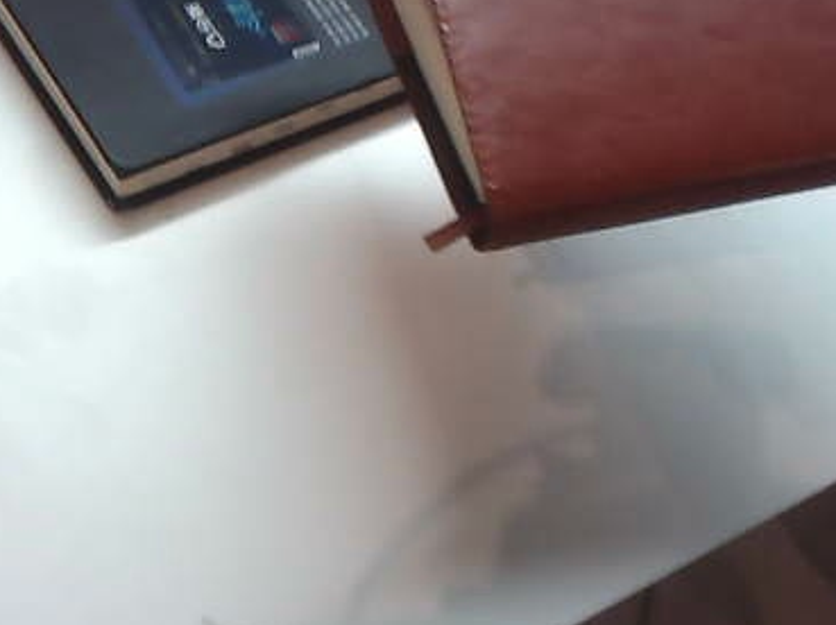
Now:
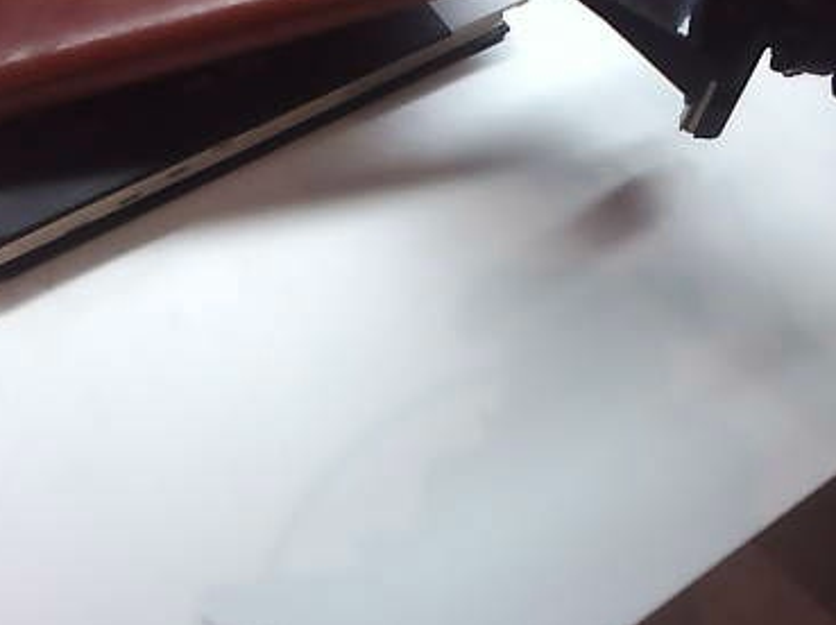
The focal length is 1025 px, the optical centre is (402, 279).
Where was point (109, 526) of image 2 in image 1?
[212, 425]
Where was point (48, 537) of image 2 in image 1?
[160, 429]
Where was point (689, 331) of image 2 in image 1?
[754, 307]
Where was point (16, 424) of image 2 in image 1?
[137, 331]
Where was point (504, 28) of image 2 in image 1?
hidden
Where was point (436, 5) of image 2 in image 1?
out of view
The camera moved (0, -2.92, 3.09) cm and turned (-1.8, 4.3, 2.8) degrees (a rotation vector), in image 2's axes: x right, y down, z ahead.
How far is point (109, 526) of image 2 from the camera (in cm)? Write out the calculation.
Match in image 1: (212, 425)
Lens distortion: small
With the camera's turn undone = (212, 425) rotated by (1.8, -4.3, -2.8) degrees = (139, 406)
Shift in y = 406 - 526 = -120 px
Pixels from centre = 406 - 279 = 127 px
Depth = (focal length · move down - pixels from centre · move ahead) / shift = (1025 · (-2.92) - 127 · 3.09) / (-120) = (-2993 - 392.43) / (-120) = -3385.43 / (-120) = 28.2 cm
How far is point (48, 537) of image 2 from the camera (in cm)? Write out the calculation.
Match in image 1: (160, 429)
Lens distortion: small
With the camera's turn undone = (160, 429) rotated by (1.8, -4.3, -2.8) degrees = (85, 413)
Shift in y = 413 - 537 = -124 px
Pixels from centre = 413 - 279 = 134 px
Depth = (focal length · move down - pixels from centre · move ahead) / shift = (1025 · (-2.92) - 134 · 3.09) / (-124) = (-2993 - 414.06) / (-124) = -3407.06 / (-124) = 27.5 cm
